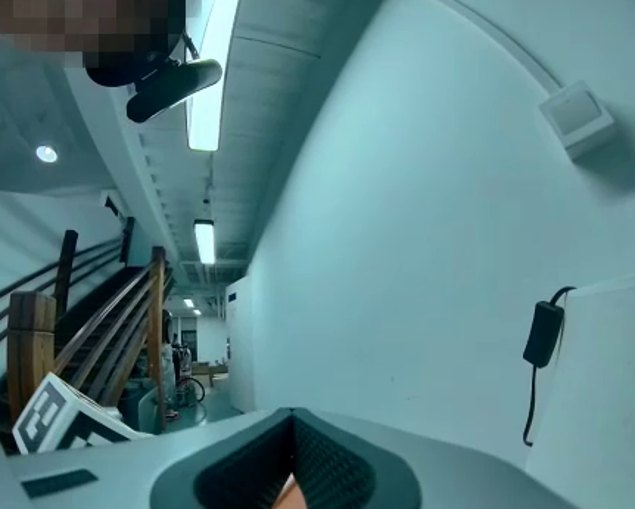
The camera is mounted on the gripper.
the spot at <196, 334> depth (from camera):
3.17 m
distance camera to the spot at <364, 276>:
0.69 m
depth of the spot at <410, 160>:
0.55 m
